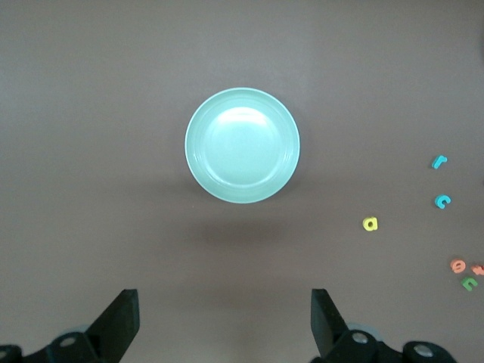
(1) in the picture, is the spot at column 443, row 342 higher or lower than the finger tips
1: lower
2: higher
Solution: 1: lower
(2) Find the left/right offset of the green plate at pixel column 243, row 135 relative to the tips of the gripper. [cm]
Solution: 0.8 cm to the right
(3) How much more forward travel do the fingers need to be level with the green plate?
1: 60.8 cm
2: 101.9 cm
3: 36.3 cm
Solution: 3: 36.3 cm
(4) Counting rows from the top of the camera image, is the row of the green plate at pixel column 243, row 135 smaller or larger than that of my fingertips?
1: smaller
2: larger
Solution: 1: smaller
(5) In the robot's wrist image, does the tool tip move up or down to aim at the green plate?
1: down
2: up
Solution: 2: up
